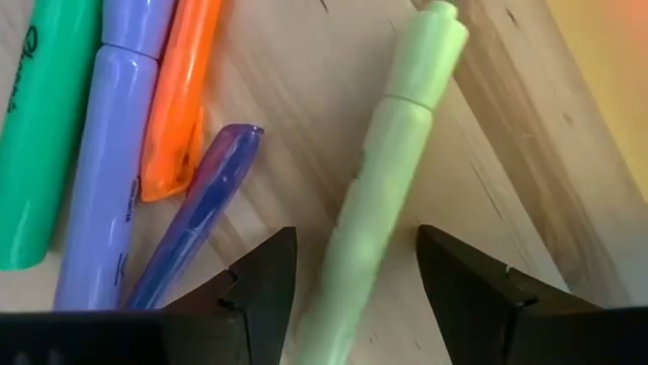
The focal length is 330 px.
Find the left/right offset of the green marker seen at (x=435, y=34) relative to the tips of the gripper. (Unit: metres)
Right 0.019 meters.
